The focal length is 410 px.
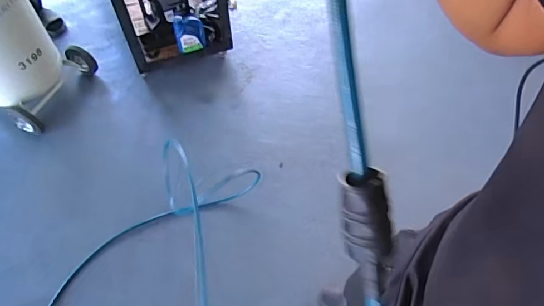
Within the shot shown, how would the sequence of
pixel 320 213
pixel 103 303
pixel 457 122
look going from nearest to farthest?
pixel 103 303 < pixel 320 213 < pixel 457 122

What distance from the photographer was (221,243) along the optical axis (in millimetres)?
1382

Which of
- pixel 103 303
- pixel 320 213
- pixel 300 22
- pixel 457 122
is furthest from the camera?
pixel 300 22

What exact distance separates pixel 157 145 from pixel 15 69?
62.0cm

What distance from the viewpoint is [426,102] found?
180.6 cm

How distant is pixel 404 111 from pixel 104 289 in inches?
54.03

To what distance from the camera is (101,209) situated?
5.577 feet

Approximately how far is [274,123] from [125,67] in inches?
31.14

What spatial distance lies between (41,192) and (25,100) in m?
0.38

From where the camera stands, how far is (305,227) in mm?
1463

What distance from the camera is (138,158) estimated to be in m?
1.82

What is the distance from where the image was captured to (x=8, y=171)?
1.59 meters

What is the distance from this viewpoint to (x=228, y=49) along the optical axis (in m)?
1.93

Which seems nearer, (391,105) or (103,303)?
(103,303)

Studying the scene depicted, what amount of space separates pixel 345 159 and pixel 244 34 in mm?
860

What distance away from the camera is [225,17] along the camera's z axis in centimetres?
190.1

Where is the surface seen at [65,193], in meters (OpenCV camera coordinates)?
(-0.827, 0.161, 1.643)

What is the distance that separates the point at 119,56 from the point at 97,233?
2.829 ft

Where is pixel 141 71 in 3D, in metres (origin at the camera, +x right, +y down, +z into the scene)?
(-0.586, -0.366, 1.845)

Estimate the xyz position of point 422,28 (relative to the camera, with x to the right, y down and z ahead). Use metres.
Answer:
(0.728, -0.599, 1.979)

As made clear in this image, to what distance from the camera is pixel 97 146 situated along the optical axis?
1753 mm

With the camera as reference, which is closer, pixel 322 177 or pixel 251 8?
pixel 322 177

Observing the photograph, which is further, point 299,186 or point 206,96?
point 206,96
